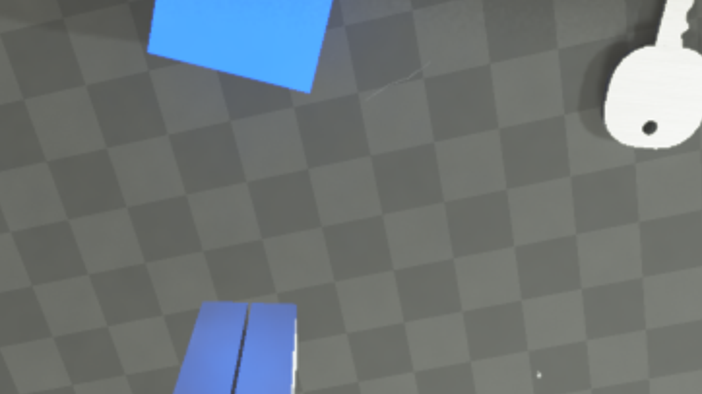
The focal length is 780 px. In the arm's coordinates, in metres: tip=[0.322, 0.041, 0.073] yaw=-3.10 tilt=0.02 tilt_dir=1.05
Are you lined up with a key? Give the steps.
Key: at (660, 76)
Spot straight below the gripper: (275, 199)
Offset right in the picture: about 0.094 m
Offset up in the picture: about 0.036 m
Picture right, in the arm's axes = (cos(yaw), sin(yaw)) = (cos(-3.10), sin(-3.10)) = (-0.999, -0.042)
Picture up, in the arm's axes = (-sin(yaw), cos(yaw)) = (0.042, -0.999)
Move = offset right * picture right + offset up * picture up = 0.094 * (-0.999, -0.042) + 0.036 * (0.042, -0.999) = (-0.092, -0.040) m
New position = tip + move = (0.322, 0.041) + (-0.092, -0.040) = (0.230, 0.001) m
Length of the move = sqrt((-0.092)^2 + (-0.040)^2) = 0.100 m
Lined up (within 0.02 m)? 0.100 >= 0.02, so no
